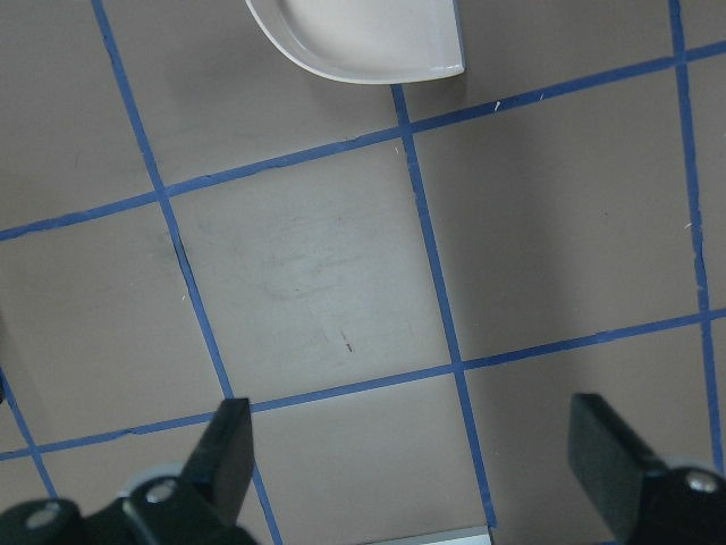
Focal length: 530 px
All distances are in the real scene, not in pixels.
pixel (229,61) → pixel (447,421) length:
407 mm
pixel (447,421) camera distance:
550 mm
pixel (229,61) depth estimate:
473 mm
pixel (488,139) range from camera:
476 mm
